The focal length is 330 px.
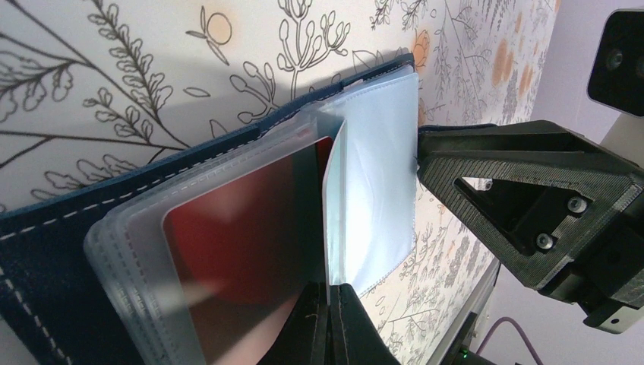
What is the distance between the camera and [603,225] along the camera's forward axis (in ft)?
0.445

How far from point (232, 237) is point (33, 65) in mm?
52

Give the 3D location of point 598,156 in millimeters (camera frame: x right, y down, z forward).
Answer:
(116, -11, 137)

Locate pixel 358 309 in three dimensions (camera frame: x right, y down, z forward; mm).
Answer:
(8, 29, 73)

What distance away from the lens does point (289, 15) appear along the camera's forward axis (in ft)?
0.304

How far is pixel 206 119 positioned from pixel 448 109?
0.581 feet

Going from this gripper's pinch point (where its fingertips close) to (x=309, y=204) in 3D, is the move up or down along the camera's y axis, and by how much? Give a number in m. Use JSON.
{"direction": "up", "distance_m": 0.027}

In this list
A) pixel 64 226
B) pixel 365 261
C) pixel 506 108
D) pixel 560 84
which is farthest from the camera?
pixel 560 84

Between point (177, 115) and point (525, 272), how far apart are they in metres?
0.161

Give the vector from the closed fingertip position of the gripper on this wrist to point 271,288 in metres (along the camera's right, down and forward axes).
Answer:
(-0.018, -0.002, 0.006)

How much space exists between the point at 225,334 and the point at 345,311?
3.9cm

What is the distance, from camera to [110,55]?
61 millimetres

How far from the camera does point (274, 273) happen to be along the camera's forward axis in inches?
3.95

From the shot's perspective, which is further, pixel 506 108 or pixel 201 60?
pixel 506 108

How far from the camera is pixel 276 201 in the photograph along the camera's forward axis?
9.5 cm

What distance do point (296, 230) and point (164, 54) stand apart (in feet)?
0.199

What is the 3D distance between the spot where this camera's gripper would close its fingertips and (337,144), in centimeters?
5.0

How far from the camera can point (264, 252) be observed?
0.095 meters

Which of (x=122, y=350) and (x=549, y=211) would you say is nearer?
(x=122, y=350)

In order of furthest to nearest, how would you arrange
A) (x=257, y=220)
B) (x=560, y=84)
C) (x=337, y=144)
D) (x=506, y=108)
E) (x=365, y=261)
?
1. (x=560, y=84)
2. (x=506, y=108)
3. (x=365, y=261)
4. (x=337, y=144)
5. (x=257, y=220)

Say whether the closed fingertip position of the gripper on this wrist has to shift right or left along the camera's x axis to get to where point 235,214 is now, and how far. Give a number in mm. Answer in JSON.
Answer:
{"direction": "left", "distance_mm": 24}

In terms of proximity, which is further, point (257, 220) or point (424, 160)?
point (424, 160)

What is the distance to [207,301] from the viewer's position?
0.270 feet

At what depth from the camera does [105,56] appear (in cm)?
6.1

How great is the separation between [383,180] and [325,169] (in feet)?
0.128

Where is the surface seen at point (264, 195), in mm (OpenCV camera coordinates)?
(-16, 4, 90)

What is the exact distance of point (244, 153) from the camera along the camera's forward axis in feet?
0.273
